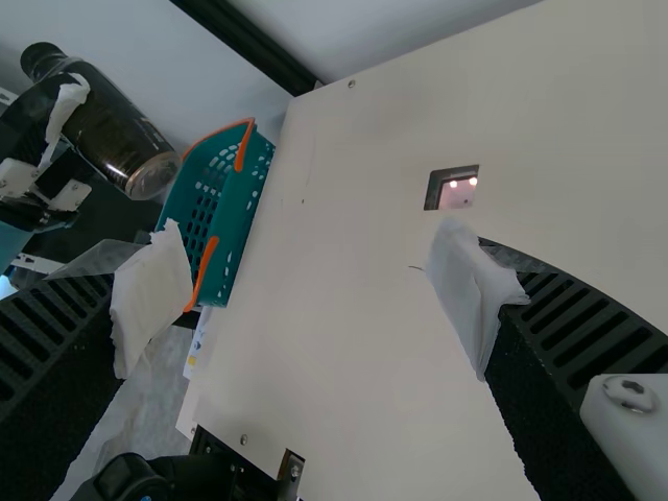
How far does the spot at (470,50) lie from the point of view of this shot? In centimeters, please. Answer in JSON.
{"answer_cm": 50.4}

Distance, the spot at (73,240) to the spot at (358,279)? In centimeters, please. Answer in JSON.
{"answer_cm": 92.6}

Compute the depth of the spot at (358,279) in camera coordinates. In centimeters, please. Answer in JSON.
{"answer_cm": 51.3}

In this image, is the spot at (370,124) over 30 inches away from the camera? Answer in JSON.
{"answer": false}

